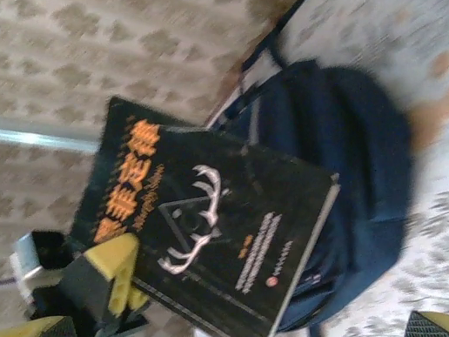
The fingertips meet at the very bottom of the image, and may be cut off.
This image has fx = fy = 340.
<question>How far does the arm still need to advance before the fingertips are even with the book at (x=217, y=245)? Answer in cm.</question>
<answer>Something like 15.1 centimeters.</answer>
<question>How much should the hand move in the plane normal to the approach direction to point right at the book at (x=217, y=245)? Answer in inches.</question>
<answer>Move the gripper 0.6 inches to the left and 2.7 inches down.</answer>
